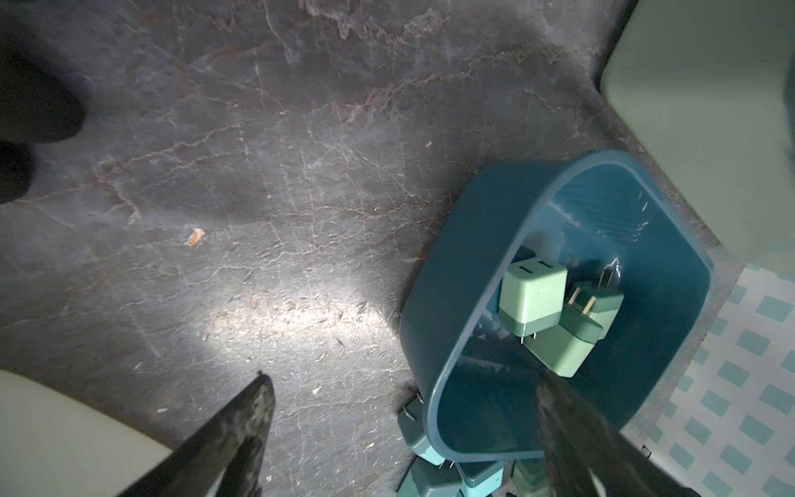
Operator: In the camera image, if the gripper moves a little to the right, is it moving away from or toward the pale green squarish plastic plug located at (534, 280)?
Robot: toward
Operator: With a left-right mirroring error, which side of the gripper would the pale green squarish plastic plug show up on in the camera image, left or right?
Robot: left
